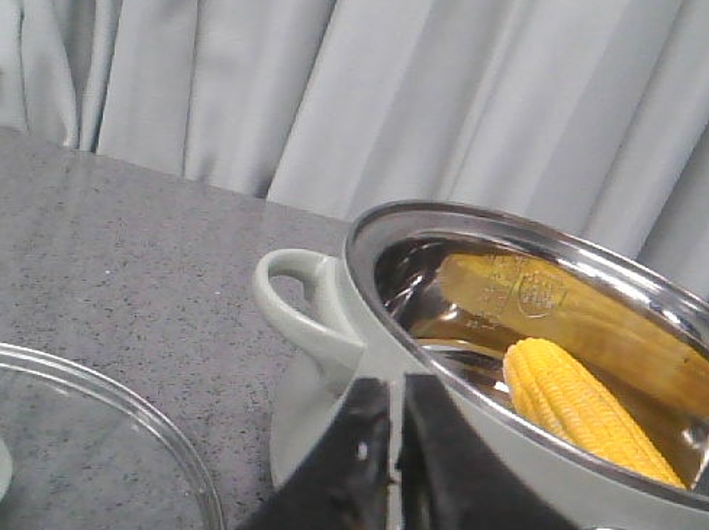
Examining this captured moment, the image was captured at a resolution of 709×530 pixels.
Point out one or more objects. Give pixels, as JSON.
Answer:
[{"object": "open pot", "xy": [487, 429]}]

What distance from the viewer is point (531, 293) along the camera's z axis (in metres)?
0.430

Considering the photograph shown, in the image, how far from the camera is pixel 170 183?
685 mm

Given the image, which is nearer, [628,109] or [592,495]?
[592,495]

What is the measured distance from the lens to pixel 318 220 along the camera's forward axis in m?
0.715

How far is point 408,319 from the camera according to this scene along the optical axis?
396mm

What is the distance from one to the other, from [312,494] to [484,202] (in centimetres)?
65.6

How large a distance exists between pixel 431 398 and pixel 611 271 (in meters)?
0.353

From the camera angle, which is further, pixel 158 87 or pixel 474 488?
pixel 158 87

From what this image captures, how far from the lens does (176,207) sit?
63.9 cm

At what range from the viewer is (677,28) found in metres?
0.663

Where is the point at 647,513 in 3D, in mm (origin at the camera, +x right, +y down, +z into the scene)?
(94, 80, 227)

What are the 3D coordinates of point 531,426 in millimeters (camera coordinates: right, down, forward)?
(56, 51, 225)

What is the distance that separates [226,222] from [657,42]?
428 mm

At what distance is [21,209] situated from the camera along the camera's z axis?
21.76 inches

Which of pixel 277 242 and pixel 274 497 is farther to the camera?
pixel 277 242

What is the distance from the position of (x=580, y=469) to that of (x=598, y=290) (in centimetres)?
22.3

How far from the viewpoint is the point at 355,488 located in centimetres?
7.7
